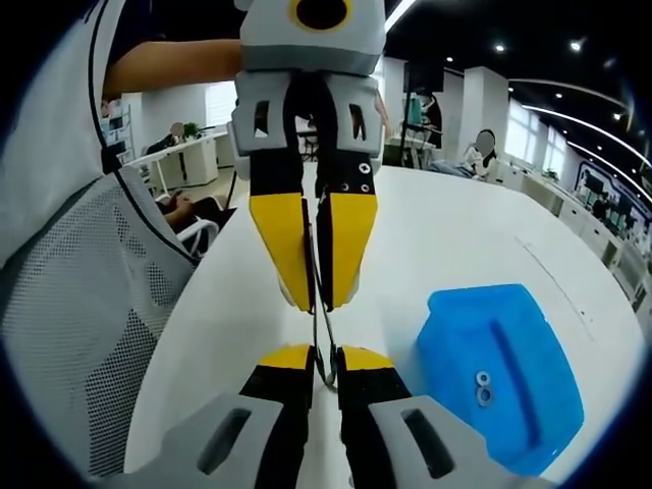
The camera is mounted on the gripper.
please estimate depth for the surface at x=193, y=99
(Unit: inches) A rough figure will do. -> 121 in
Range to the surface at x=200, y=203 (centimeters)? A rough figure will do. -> 93 cm
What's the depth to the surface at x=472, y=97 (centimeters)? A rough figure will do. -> 257 cm
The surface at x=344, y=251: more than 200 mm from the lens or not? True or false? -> false
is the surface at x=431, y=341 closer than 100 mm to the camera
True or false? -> false
